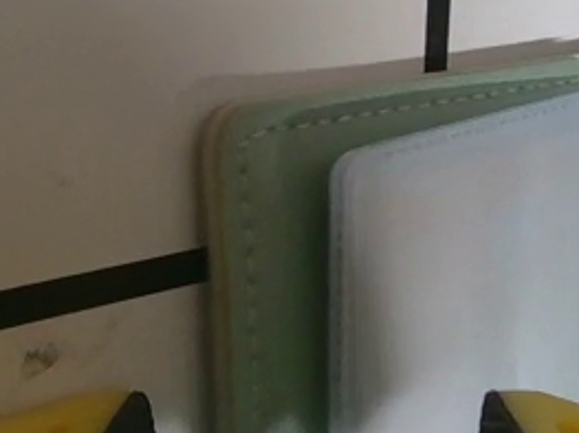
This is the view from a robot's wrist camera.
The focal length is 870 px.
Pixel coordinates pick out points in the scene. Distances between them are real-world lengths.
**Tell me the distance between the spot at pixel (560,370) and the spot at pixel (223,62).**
Just about 7.9 centimeters.

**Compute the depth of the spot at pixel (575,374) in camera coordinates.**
I'd estimate 14.0 centimeters.

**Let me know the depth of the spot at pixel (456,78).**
Estimated at 10.9 centimeters.

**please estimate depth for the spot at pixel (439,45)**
Estimated at 10.6 centimeters.

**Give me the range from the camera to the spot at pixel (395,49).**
It's roughly 10.2 centimeters from the lens.

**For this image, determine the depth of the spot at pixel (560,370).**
13.7 centimeters.

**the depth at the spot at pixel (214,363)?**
About 10.0 centimeters from the camera.

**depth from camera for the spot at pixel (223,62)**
That's 9.0 centimeters.

